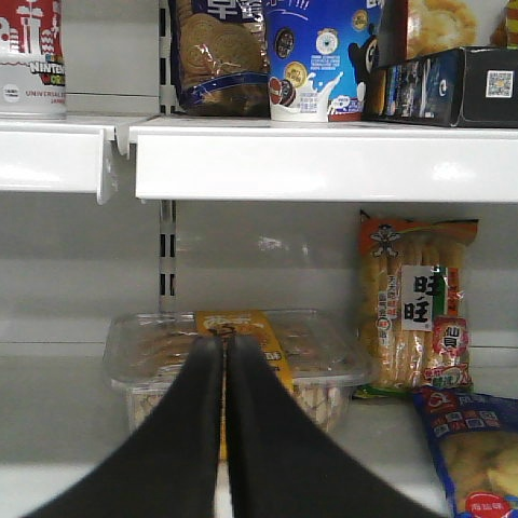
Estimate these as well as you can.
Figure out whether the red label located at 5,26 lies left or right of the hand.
left

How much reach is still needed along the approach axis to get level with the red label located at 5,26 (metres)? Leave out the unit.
0.215

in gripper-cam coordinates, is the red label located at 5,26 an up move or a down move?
up

